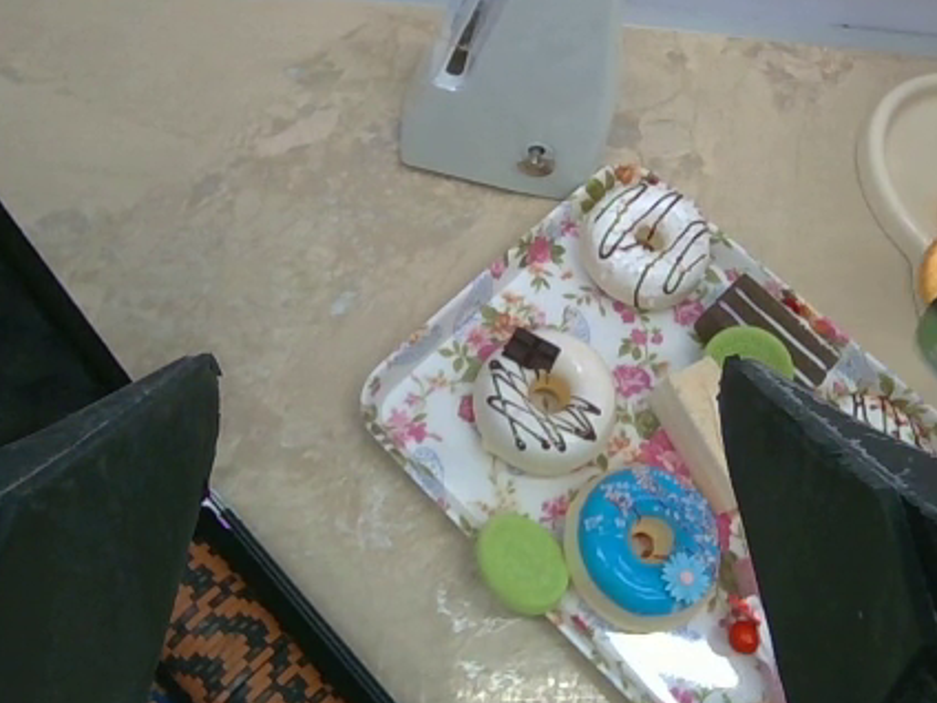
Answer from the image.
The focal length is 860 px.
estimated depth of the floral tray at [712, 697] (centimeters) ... 37.0
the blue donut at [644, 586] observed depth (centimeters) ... 35.6
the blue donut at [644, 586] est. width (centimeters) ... 6.1
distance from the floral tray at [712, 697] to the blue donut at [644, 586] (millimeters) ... 64
